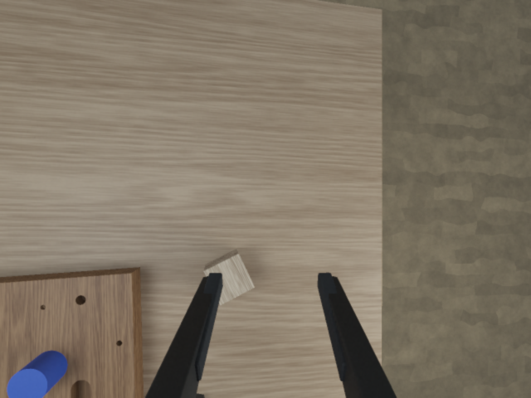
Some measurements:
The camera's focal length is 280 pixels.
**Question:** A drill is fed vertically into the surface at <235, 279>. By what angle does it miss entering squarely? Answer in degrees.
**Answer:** 0°

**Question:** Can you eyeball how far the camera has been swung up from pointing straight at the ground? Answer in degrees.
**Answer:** 9°

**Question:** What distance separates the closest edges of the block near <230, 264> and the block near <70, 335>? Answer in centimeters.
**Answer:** 8.6 cm

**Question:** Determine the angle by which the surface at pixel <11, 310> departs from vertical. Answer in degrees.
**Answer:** 90°

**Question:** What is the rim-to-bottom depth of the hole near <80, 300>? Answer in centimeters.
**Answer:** 1.6 cm

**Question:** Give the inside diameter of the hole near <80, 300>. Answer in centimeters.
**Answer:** 1.1 cm

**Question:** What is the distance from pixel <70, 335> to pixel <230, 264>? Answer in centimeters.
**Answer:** 20.0 cm

